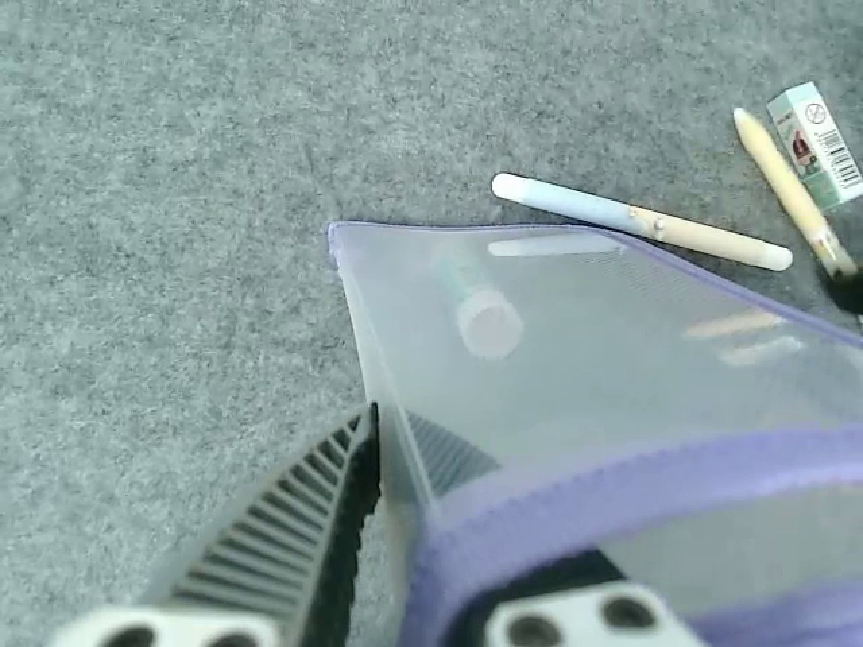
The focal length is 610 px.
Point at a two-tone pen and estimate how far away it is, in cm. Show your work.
Location: (634, 223)
Endpoints: (492, 182), (791, 262)
Span in pixels = √((791 - 492)² + (262 - 182)²) = 310 px
Physical span ≈ 14.3 cm
Distance from the camera = focal length · physical span / span in pixels = 610 · 14.3 / 310 = 28.1 cm
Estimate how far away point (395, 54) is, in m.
0.286
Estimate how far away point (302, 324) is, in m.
0.266
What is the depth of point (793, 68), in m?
0.304
